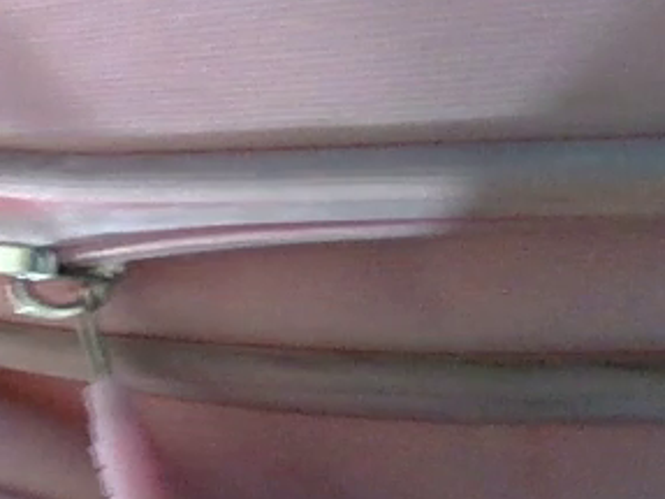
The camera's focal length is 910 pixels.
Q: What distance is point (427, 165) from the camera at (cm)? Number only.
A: 8.0
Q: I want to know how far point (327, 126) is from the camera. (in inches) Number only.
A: 3.2
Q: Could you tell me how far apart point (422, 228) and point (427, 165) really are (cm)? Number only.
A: 0.7
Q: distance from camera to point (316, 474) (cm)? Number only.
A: 9.8
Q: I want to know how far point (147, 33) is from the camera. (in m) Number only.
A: 0.079
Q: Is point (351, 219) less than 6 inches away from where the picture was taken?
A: Yes.
